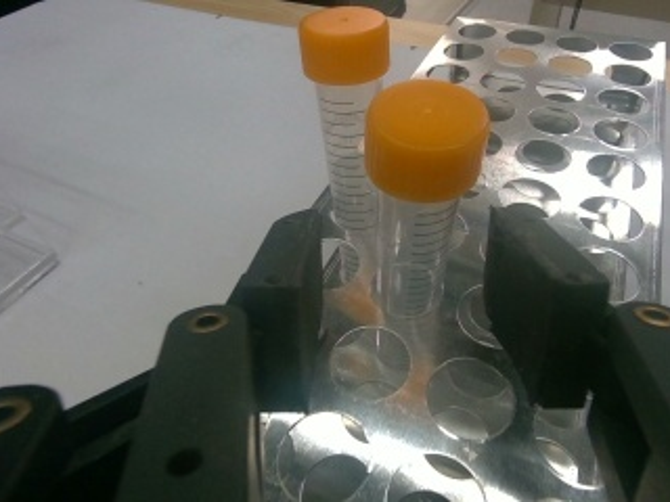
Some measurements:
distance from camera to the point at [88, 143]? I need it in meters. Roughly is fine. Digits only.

0.31

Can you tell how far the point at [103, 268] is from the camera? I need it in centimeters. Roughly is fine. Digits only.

24

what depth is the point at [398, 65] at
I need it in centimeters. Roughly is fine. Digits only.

36

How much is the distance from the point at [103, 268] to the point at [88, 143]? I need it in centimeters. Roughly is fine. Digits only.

12

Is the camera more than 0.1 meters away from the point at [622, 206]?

Yes

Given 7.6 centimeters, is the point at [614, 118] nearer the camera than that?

No

